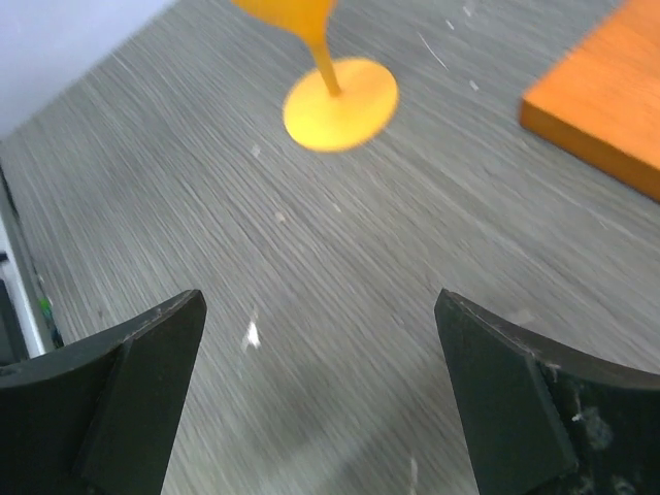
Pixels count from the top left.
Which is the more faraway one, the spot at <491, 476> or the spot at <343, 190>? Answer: The spot at <343, 190>
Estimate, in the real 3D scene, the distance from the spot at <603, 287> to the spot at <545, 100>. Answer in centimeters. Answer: 9 cm
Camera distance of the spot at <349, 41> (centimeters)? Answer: 28 cm
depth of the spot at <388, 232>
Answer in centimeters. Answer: 21 cm
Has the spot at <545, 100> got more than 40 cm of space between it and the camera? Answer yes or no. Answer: No
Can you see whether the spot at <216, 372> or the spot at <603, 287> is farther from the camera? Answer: The spot at <216, 372>
